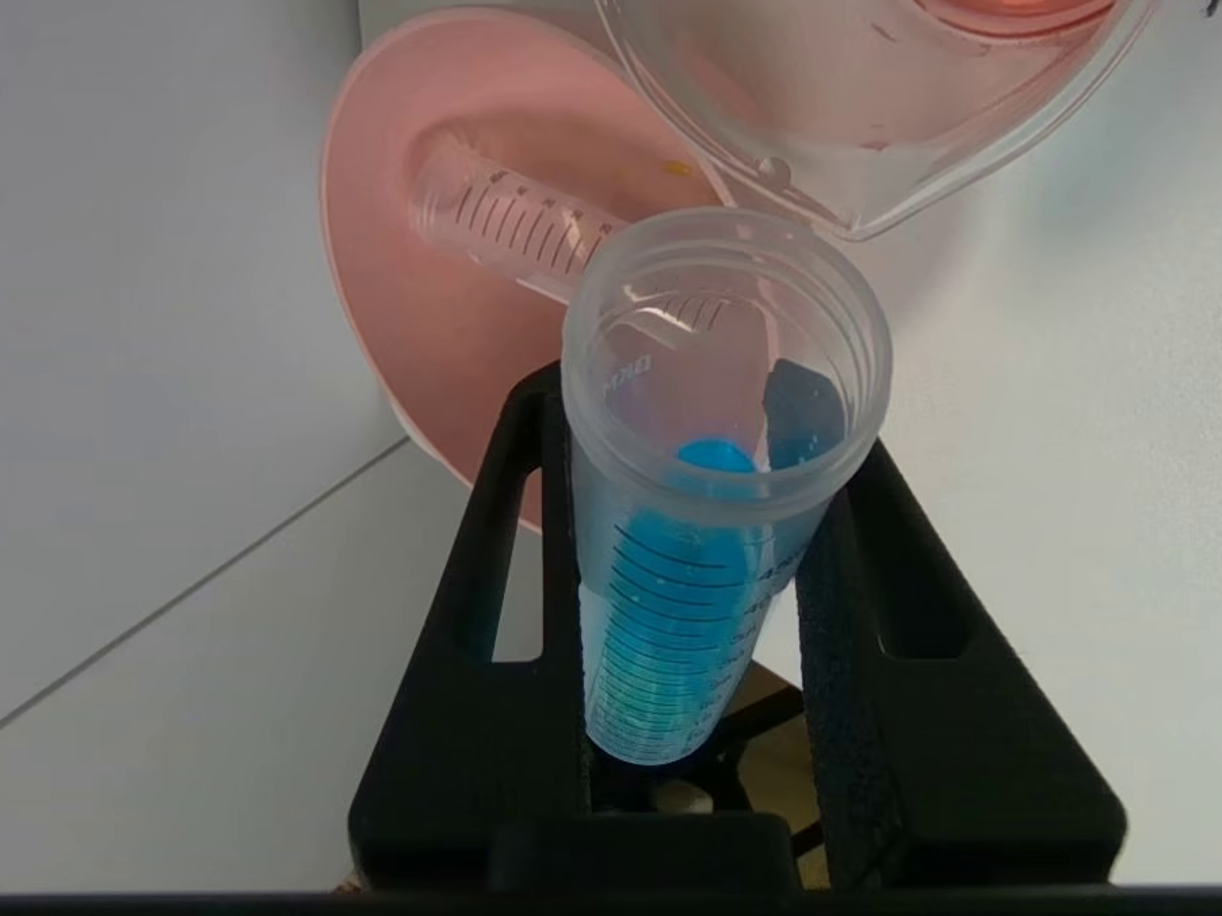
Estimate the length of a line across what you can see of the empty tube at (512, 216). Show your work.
True size ≈ 2.8 cm
Opposite edges: (487, 266), (531, 179)
Apparent size = √((531 - 487)² + (266 - 179)²) = 97 px
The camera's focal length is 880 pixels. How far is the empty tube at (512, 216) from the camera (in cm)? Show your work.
Distance from the camera = focal length × true size / apparent size = 880 × 2.8 / 97 = 25.4 cm
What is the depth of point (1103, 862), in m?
0.064
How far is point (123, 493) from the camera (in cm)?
32.4
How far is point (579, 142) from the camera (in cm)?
26.1
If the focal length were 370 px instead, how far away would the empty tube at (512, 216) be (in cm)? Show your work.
Distance from the camera = focal length × true size / apparent size = 370 × 2.8 / 97 = 10.7 cm
